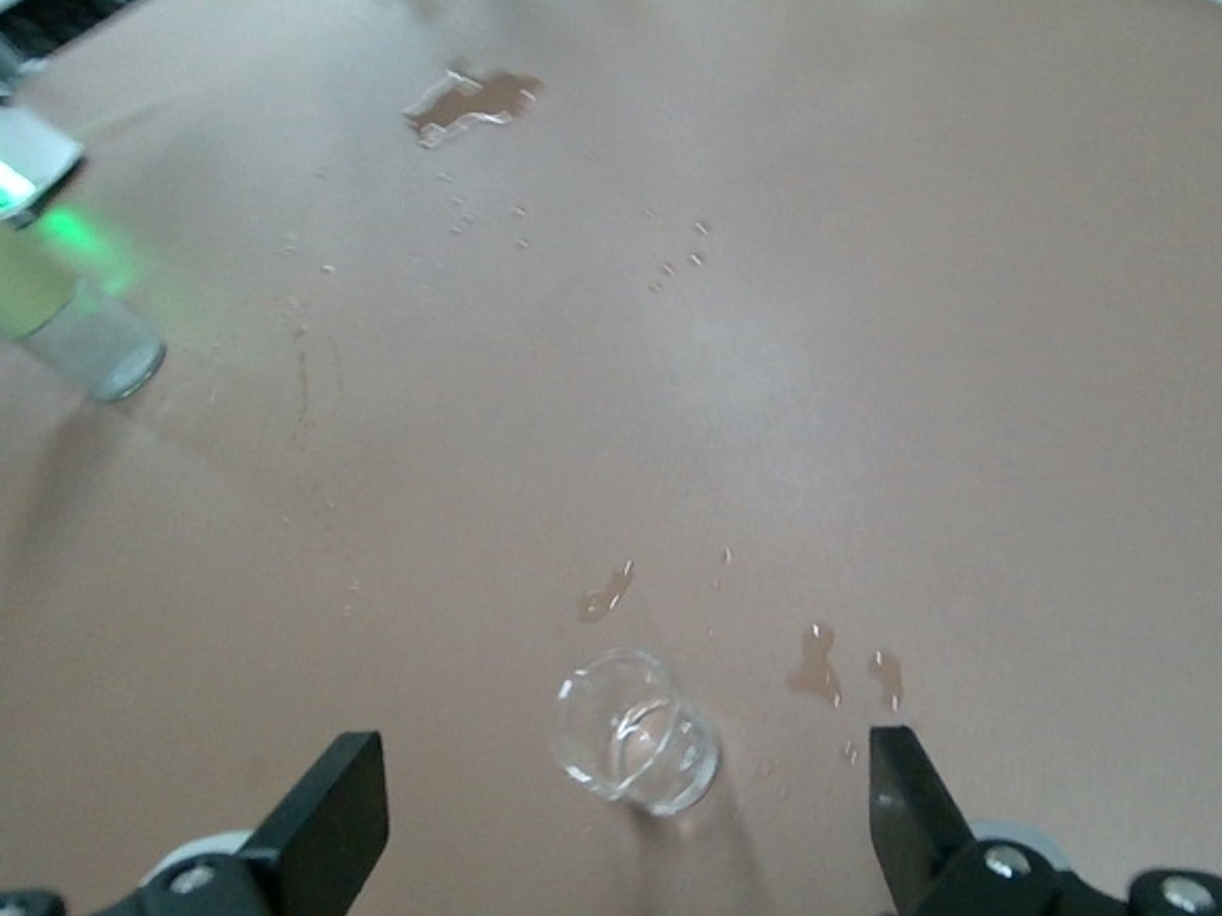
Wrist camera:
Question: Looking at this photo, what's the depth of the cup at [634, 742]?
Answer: I'd estimate 35.4cm.

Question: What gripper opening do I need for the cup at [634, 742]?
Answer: The cup at [634, 742]: about 5.5cm.

